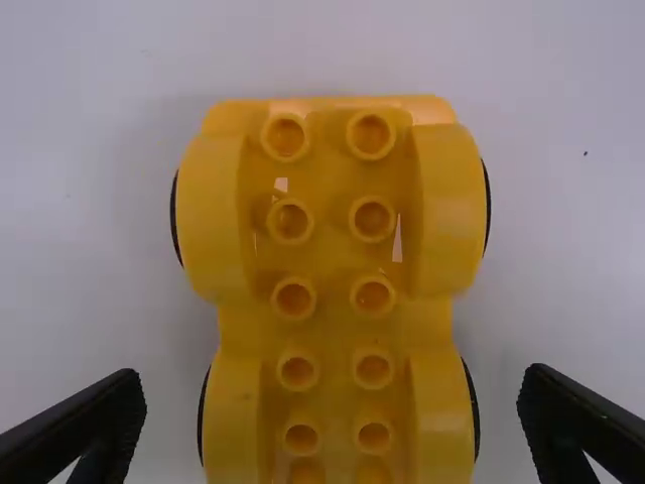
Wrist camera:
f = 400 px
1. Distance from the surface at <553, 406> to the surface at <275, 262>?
2.6 in
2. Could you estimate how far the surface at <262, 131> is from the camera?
2.9 in
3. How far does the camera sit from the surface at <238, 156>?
2.8 in
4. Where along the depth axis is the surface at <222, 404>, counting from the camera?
3.1 in
